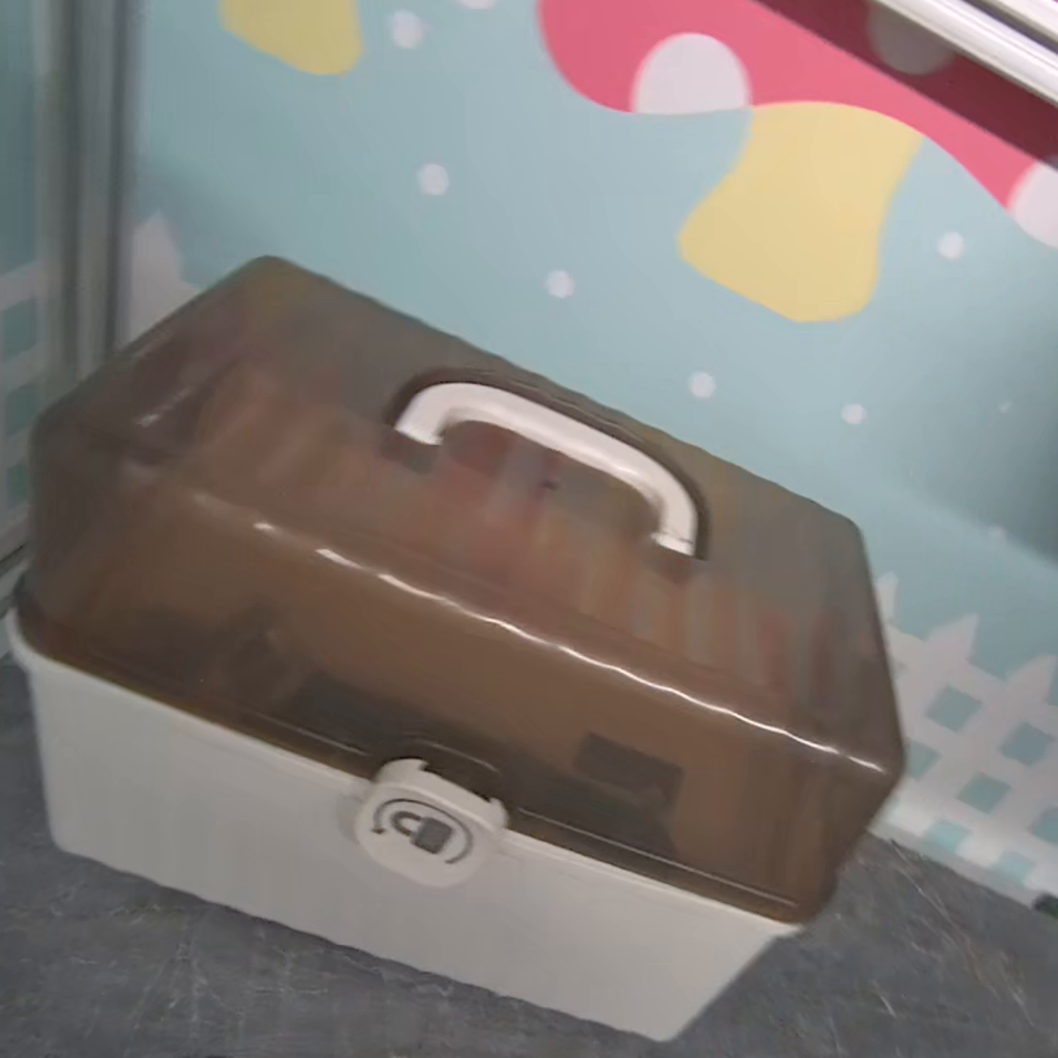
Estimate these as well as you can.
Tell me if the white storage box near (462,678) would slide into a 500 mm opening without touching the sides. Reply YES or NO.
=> YES
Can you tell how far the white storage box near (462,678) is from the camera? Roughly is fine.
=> 289 mm
